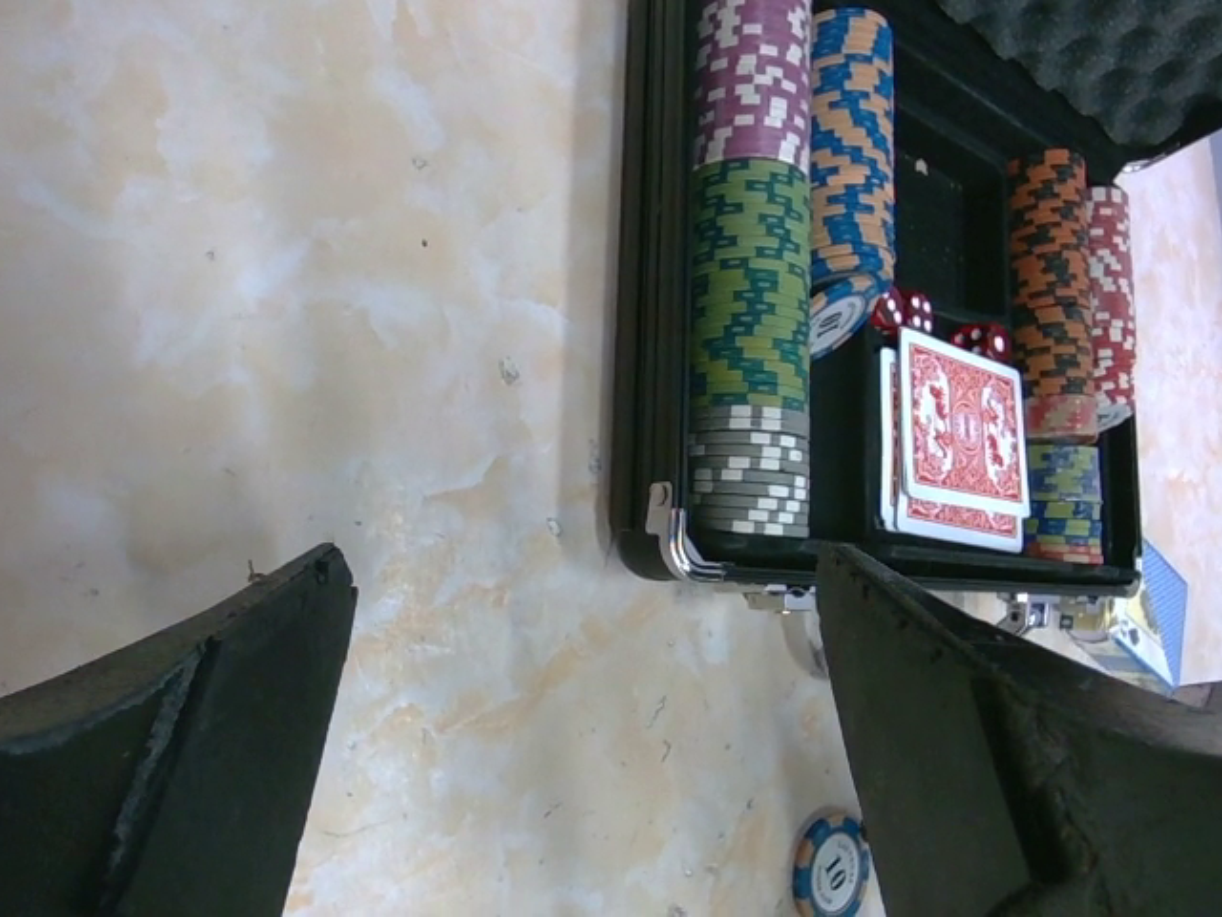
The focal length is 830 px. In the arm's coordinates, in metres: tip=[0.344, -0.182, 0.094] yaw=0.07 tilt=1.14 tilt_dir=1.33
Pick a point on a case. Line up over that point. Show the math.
Case: pixel (1106, 77)
Going straight down, the gripper lands at: (409, 576)
Offset right in the picture ≈ 0.292 m
Offset up in the picture ≈ 0.226 m
Picture right, in the arm's axes = (cos(yaw), sin(yaw)) = (cos(0.07), sin(0.07)) = (0.998, 0.070)
Picture up, in the arm's axes = (-sin(yaw), cos(yaw)) = (-0.070, 0.998)
Move = offset right × picture right + offset up × picture up = 0.292 × (0.998, 0.070) + 0.226 × (-0.070, 0.998) = (0.276, 0.246) m
Target = tip + move = (0.344, -0.182) + (0.276, 0.246) = (0.620, 0.064) m
Distance to move = √(0.276² + 0.246²) = 0.370 m
Lined up before moving (within 0.02 m)? 0.370 ≥ 0.02, so no
